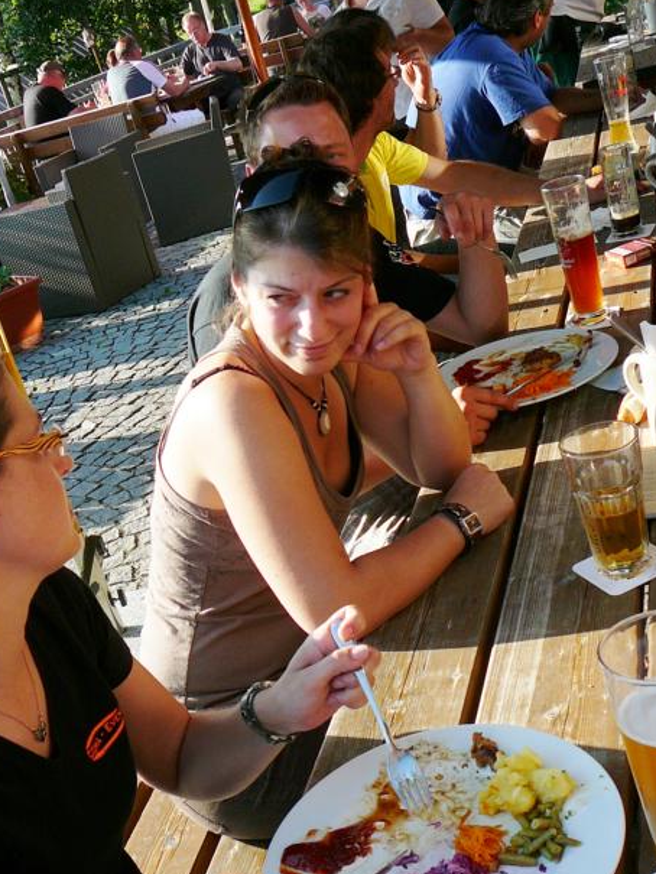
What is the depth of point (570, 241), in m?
1.99
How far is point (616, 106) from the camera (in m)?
3.04
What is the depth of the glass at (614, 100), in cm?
308.1
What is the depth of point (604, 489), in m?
1.24
